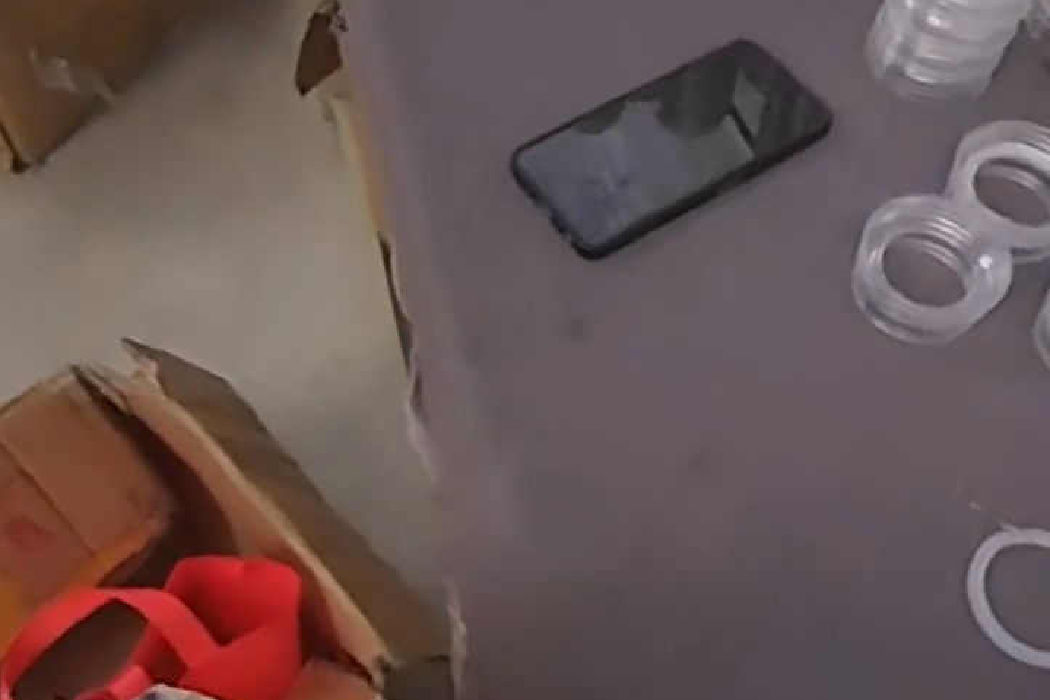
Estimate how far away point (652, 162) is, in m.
0.59
